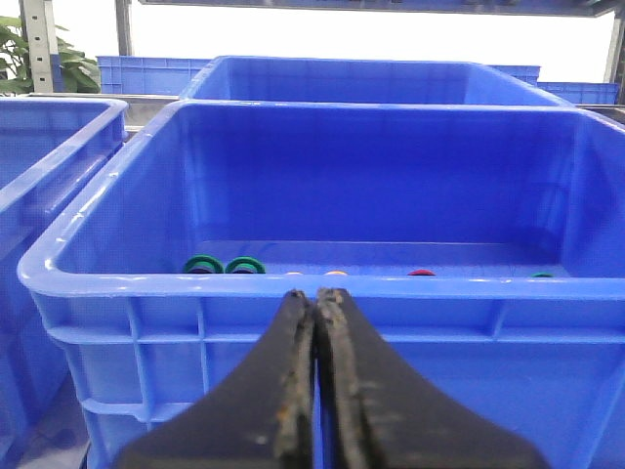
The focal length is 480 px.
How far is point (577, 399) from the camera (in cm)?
24.6
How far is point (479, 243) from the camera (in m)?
0.558
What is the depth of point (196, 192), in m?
0.509
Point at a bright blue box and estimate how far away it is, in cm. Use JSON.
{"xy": [237, 78], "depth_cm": 78.5}
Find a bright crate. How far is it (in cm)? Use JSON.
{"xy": [40, 149], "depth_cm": 49.1}
